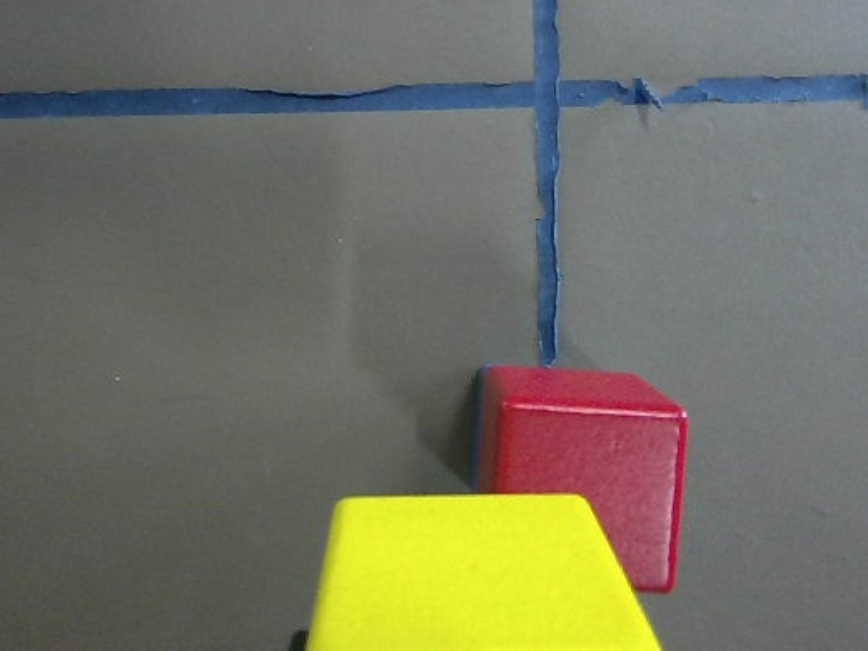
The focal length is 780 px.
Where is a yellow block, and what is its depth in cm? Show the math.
Location: (504, 576)
Opposite edges: (322, 572), (621, 572)
Span in pixels = 621 - 322 = 299 px
True span ≈ 5.5 cm
Distance from the camera = focal length * true span / span in pixels = 780 * 5.5 / 299 = 14.3 cm
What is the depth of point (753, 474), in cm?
30.4
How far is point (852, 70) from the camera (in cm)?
30.0
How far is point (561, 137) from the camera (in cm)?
29.9
